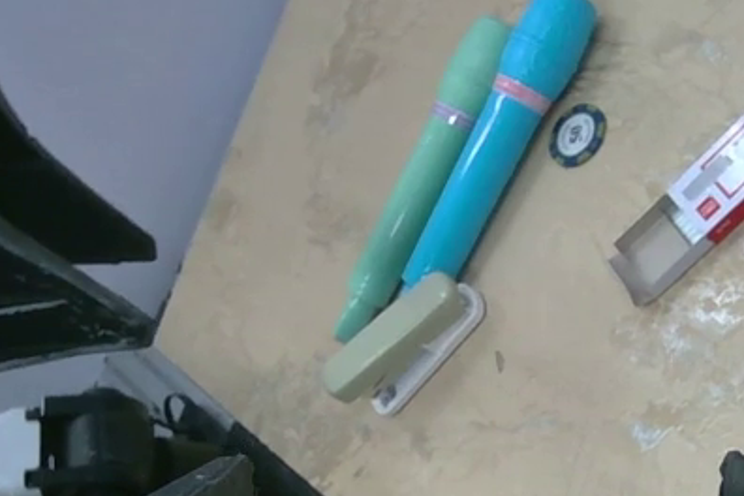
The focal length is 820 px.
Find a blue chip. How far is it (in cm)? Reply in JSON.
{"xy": [581, 123], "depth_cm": 48.9}
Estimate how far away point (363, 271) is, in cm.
55.4
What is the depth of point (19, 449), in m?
0.52
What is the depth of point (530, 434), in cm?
46.6
